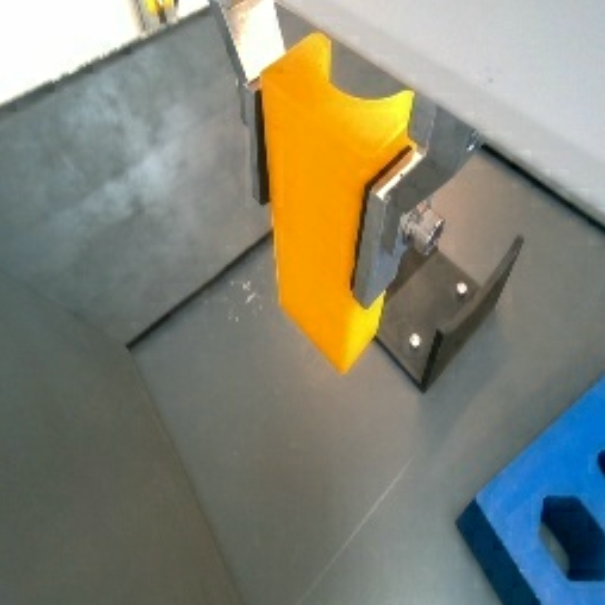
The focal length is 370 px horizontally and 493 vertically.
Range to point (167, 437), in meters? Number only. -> 0.338
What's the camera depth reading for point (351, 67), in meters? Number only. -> 0.510
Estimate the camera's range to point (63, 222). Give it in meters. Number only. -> 0.363
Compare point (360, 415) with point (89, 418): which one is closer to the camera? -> point (89, 418)
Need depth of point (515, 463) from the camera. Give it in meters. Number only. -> 0.273
